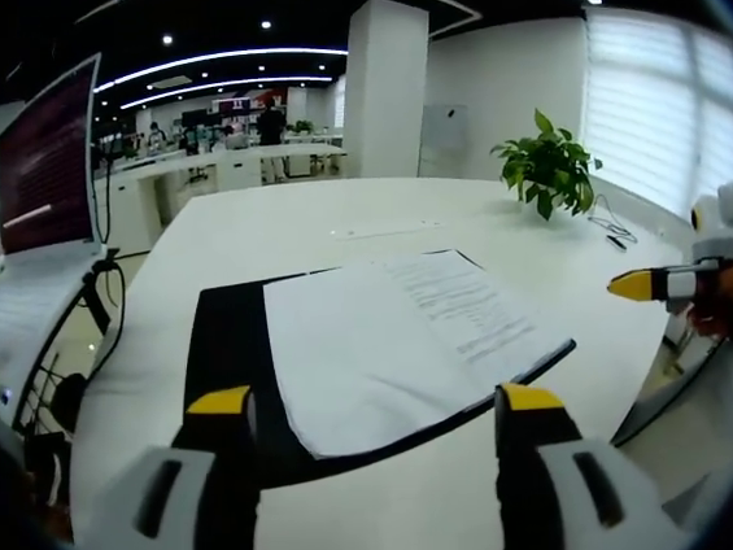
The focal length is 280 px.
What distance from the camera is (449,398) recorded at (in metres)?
0.239

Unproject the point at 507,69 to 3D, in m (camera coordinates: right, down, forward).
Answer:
(1.556, -2.277, 2.079)

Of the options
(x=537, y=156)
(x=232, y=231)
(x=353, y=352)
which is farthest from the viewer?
(x=537, y=156)

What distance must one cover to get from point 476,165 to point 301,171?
3119 millimetres

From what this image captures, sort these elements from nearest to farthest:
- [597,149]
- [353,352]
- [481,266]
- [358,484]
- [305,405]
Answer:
[358,484], [305,405], [353,352], [481,266], [597,149]

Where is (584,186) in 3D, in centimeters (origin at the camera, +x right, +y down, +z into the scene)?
(71.4, -28.6, 64.8)

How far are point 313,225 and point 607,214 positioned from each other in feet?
5.467

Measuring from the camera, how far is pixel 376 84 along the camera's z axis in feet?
7.602

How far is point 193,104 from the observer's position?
15.748ft

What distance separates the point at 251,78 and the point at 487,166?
5790mm

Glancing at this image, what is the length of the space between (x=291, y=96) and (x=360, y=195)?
22.237ft

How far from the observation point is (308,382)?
0.261m

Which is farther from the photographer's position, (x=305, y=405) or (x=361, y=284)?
(x=361, y=284)

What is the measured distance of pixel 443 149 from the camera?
10.841ft

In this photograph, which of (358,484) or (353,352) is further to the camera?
(353,352)

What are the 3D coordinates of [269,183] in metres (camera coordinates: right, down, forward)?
(-1.700, -1.572, 4.343)

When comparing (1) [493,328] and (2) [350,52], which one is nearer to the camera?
(1) [493,328]

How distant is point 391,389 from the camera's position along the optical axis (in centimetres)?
25.2

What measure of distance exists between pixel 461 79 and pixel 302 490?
3.928 metres

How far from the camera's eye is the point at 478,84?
99.11 inches

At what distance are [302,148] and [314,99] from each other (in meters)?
4.720

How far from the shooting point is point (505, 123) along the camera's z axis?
236.1cm

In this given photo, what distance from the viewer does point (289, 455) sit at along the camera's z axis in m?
0.191
